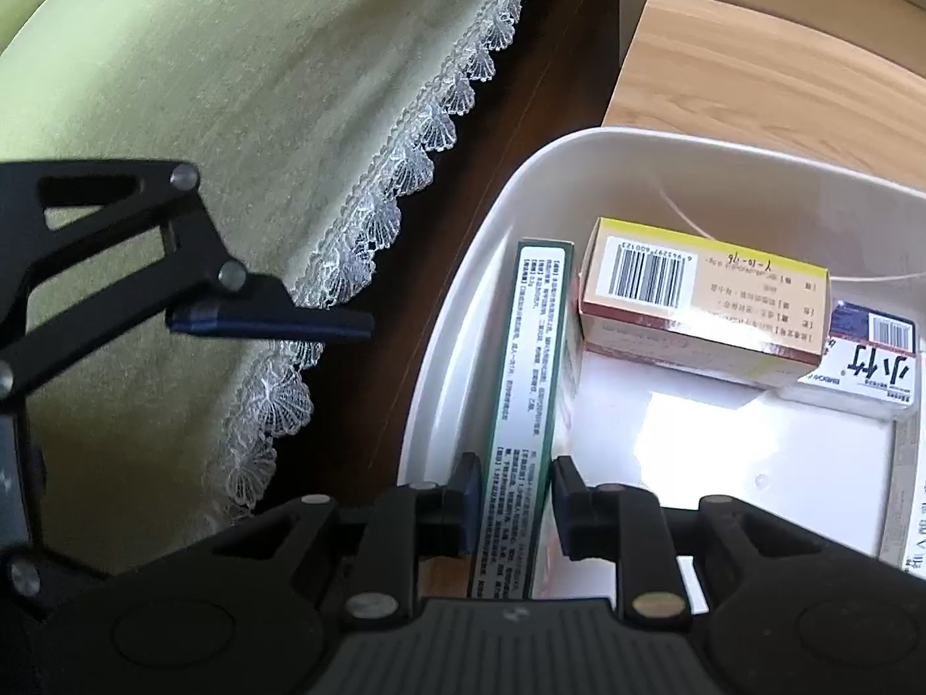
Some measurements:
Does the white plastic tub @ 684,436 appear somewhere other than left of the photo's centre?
Yes
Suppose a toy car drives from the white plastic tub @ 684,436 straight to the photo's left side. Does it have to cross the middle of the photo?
Yes
